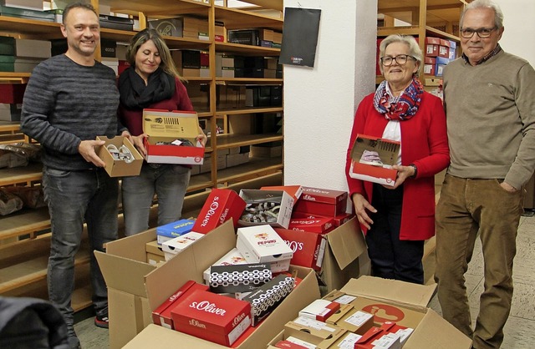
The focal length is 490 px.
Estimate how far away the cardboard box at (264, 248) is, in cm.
190.0
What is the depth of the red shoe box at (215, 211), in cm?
211.1
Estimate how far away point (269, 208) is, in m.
2.203
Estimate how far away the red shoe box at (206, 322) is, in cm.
150.8
